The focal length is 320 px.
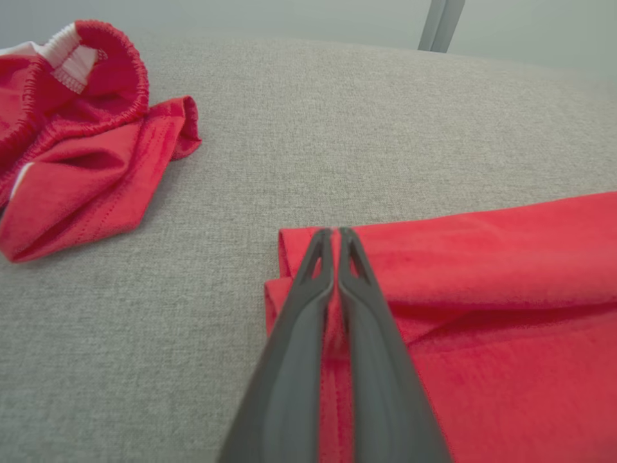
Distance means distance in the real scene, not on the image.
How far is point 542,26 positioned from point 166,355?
90.6 centimetres

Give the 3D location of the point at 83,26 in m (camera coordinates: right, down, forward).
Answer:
(-0.113, -0.103, 0.154)

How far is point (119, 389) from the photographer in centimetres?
12.0

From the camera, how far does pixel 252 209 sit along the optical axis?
170mm

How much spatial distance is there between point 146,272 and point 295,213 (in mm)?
77

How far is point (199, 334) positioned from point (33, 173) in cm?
9.8

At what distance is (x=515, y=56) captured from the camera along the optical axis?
0.674 m

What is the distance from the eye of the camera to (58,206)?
5.23 inches

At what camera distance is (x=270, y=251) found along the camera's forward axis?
156 millimetres

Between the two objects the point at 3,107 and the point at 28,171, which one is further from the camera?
the point at 3,107

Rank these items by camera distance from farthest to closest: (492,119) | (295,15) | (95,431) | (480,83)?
1. (295,15)
2. (480,83)
3. (492,119)
4. (95,431)

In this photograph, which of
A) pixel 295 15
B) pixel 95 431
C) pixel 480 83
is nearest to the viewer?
pixel 95 431

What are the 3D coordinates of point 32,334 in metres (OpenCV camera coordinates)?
(-0.111, 0.041, 0.128)

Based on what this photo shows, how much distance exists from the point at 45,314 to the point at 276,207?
11.1 cm

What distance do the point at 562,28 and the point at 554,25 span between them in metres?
0.023

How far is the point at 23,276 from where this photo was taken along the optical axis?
0.141 meters

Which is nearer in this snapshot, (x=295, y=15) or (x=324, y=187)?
(x=324, y=187)

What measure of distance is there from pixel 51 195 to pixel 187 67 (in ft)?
0.617

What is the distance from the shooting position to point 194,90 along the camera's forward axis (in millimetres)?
241

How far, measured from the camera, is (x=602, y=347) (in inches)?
4.71

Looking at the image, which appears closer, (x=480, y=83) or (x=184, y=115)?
(x=184, y=115)

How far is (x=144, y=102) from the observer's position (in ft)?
0.575

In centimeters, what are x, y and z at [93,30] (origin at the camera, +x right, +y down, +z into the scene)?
(-11.1, -10.4, 15.8)
